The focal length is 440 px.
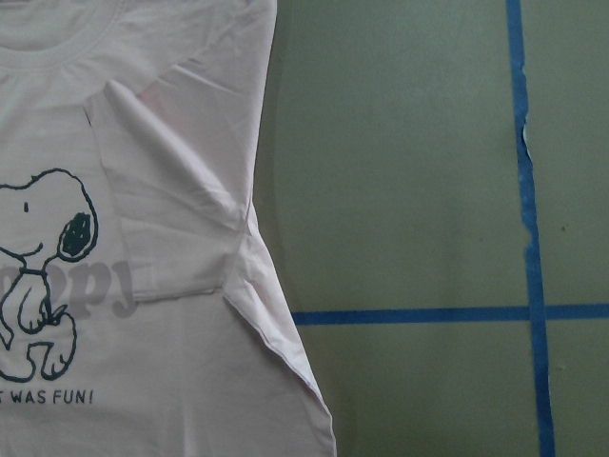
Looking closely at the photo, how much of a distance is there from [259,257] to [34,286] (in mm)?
189

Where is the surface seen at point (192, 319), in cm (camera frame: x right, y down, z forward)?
(-8.6, 7.1, 33.6)

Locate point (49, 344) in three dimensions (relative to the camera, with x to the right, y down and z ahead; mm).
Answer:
(-204, 93, 350)

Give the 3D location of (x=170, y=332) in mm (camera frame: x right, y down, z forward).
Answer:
(-103, 81, 337)

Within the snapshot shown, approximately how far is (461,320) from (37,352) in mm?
328

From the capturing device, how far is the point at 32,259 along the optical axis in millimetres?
358

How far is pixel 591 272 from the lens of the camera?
0.986ft

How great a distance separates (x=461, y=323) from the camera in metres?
0.309

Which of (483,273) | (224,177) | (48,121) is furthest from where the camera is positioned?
(48,121)

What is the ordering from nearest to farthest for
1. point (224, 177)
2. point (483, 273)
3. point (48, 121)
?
point (483, 273), point (224, 177), point (48, 121)

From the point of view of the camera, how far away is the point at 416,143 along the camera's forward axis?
32.6 centimetres

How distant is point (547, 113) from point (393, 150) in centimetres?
11.1

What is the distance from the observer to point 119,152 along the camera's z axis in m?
0.356

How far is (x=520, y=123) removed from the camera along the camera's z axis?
31.6cm

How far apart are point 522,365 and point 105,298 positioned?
1.025 feet

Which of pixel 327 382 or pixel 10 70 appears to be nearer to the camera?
pixel 327 382

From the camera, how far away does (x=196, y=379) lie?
33.2 centimetres

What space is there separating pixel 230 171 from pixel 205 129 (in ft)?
0.133

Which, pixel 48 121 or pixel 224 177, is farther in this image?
pixel 48 121

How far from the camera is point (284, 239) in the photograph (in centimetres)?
33.4

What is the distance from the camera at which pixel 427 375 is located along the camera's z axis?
1.015ft

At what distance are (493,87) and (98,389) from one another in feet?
1.231

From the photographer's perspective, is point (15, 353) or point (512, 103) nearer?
point (512, 103)
